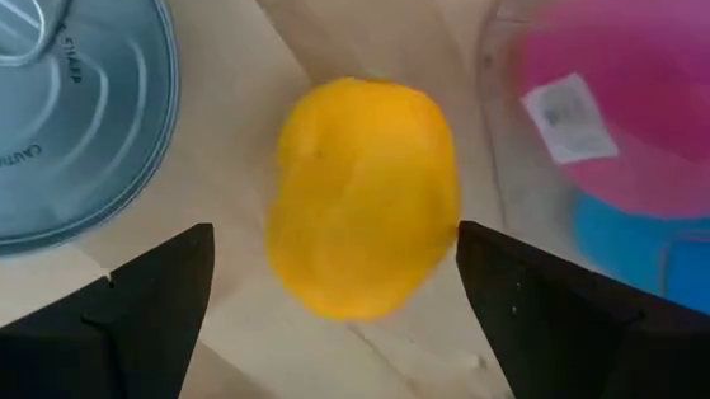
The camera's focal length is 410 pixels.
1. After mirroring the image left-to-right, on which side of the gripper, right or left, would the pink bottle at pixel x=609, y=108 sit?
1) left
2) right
1
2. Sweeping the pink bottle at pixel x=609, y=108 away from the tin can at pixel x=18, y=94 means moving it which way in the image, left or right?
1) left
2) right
2
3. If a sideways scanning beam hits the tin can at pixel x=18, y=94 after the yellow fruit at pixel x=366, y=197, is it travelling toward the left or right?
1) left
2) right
1
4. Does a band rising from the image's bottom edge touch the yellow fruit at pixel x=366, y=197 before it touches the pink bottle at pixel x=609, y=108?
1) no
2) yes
2
